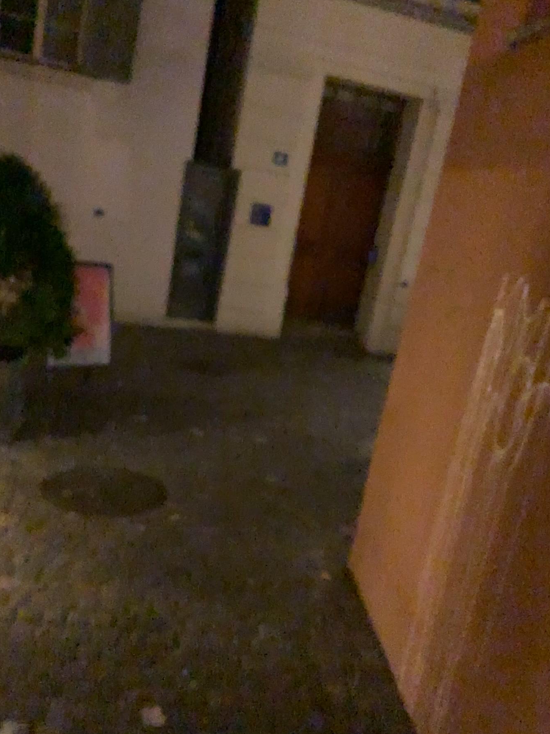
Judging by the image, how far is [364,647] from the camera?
2.91 meters

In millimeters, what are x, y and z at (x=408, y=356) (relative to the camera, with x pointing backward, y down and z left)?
(-3064, -48, -609)

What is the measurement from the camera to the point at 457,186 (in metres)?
2.79

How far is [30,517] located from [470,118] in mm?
2863

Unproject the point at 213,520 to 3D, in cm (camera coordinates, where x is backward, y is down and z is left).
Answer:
(-386, 88, 35)

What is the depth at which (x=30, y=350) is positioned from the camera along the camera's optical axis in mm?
4373

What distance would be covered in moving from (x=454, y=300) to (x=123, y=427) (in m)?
3.03

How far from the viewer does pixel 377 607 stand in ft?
9.94

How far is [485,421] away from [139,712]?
5.14 ft

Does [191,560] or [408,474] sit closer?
[408,474]

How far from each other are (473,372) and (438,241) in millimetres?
785

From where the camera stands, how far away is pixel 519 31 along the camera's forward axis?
246cm

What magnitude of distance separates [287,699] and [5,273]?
9.93 ft

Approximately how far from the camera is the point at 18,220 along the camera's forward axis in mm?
4150

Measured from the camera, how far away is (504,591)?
1.99 meters

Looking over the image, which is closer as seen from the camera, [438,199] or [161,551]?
[438,199]

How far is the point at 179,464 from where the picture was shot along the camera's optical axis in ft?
15.0

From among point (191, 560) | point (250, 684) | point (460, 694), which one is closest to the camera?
point (460, 694)

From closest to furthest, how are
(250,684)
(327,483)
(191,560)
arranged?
(250,684) → (191,560) → (327,483)

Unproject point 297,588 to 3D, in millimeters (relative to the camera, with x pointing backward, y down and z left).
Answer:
(-3285, 1078, -106)

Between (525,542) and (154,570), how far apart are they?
1.90m

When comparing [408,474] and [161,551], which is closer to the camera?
[408,474]

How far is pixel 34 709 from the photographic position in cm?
229
